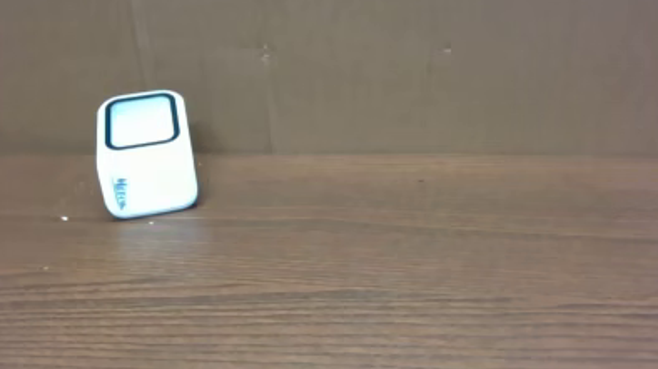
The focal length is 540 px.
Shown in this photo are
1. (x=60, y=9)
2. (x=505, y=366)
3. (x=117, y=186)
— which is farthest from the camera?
(x=60, y=9)

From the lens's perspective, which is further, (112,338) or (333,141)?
(333,141)

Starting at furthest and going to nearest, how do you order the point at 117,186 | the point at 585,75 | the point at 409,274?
the point at 585,75 > the point at 117,186 > the point at 409,274

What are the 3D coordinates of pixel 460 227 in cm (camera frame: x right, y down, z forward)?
(11.1, 3.8, 47.3)

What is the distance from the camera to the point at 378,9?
0.560 m

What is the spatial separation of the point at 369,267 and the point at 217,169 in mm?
255

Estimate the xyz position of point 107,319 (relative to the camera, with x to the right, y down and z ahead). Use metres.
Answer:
(-0.160, 0.098, 0.375)

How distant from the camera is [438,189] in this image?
54.0cm

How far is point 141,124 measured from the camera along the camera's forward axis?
528mm

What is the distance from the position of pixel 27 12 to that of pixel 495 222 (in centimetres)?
56.3

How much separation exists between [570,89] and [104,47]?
1.670ft

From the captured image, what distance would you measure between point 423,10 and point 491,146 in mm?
163

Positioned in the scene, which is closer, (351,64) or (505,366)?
(505,366)

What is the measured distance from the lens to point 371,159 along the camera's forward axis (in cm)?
61.0

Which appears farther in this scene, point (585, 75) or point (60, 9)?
point (60, 9)

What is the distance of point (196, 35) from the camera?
23.54 inches

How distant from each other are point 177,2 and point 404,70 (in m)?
0.255

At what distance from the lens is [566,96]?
57.2cm

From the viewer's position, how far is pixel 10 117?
678 millimetres

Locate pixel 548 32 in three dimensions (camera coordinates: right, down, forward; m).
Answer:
(0.211, -0.146, 0.548)

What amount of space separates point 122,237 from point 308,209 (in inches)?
6.82

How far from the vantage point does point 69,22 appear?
61.2cm

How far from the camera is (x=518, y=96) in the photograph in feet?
1.897
